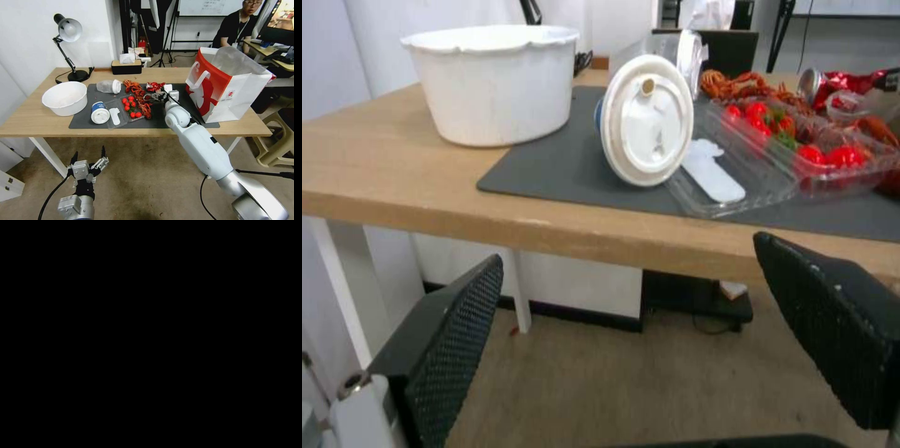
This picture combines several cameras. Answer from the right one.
How wide does the toppled lidded cup @ [644, 121] measure?
Just about 3.4 inches.
Tell me: the grey mat @ [551, 168] or the toppled lidded cup @ [644, 121], which is nearer the camera?
The toppled lidded cup sits closer.
Please report the distance between the lens and the white bowl @ [491, 80].
About 13.2 inches from the camera.
